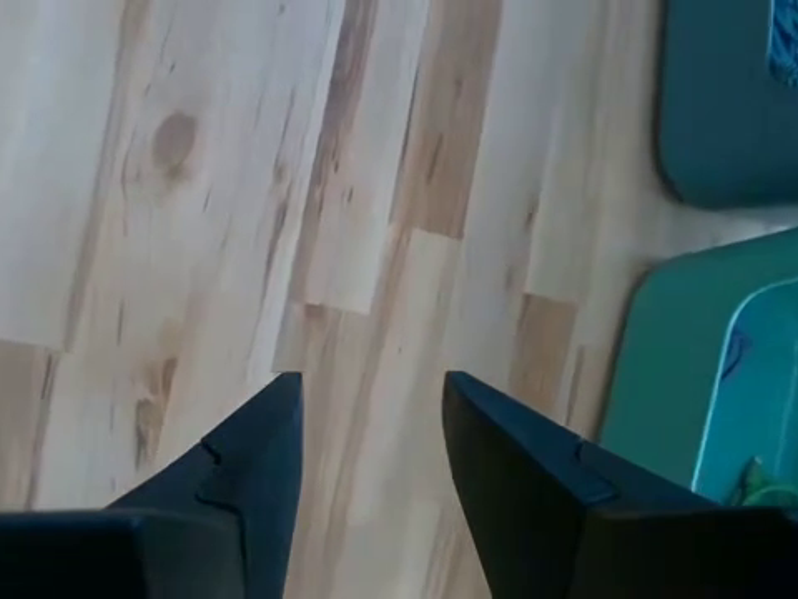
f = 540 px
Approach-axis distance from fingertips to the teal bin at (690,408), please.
The teal bin at (690,408) is 5 inches ahead.

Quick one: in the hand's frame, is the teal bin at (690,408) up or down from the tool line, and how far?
Shift 3 inches down.

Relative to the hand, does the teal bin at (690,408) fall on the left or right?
Right.

